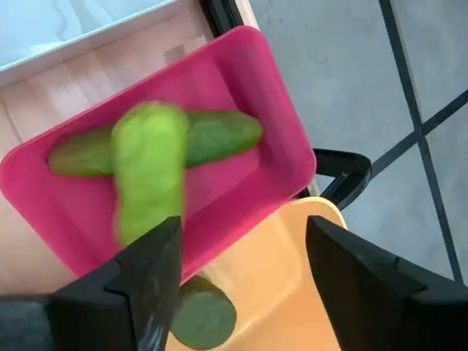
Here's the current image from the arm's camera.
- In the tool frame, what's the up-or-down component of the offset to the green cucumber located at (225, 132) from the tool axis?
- up by 0.3 cm
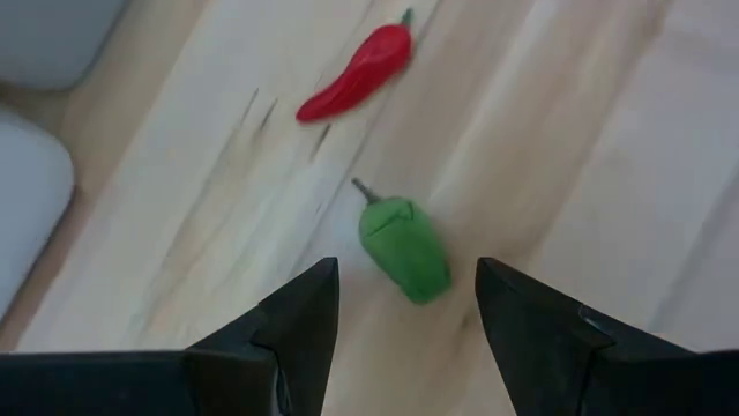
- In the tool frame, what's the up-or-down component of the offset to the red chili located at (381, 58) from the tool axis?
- up by 6.2 cm
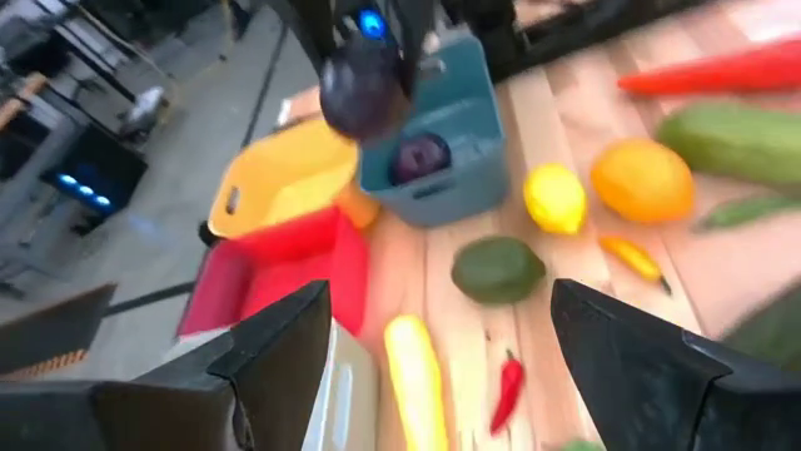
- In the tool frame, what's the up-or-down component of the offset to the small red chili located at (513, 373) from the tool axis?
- down by 14.5 cm
